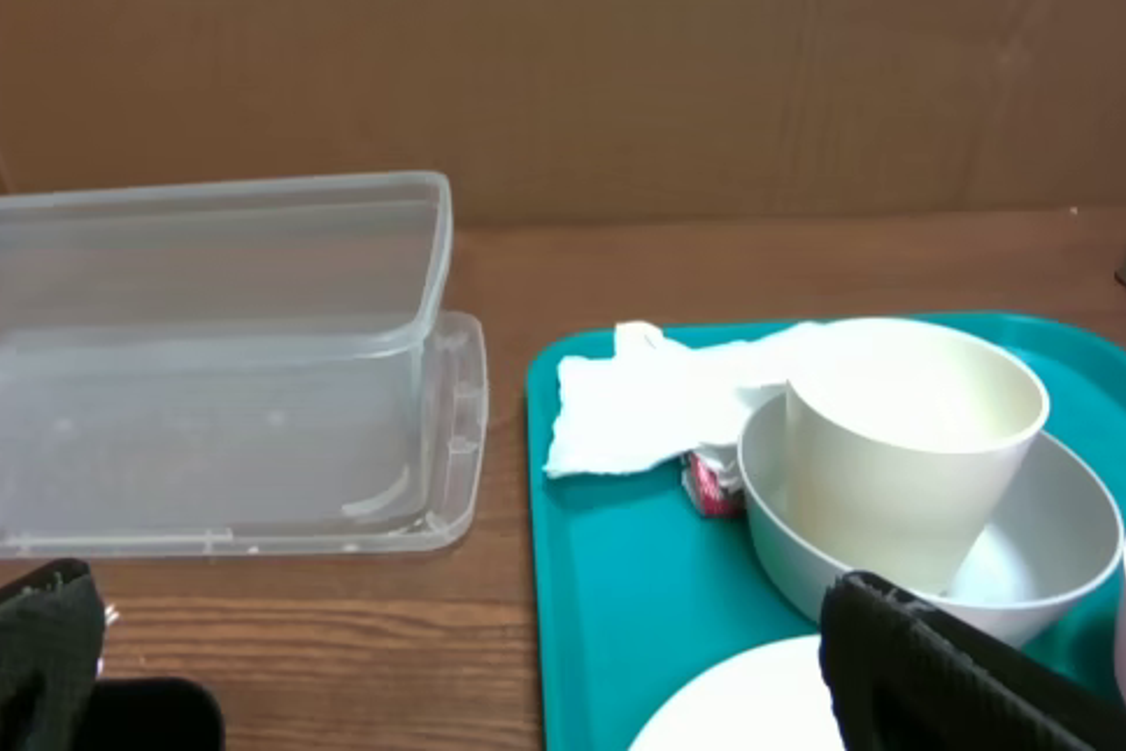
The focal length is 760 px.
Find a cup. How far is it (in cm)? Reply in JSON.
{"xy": [915, 403], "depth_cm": 26.4}
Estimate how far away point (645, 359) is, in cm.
39.7
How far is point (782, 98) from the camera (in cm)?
55.3
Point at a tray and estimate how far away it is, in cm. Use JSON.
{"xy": [657, 598], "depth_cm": 28.9}
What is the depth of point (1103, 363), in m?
0.376
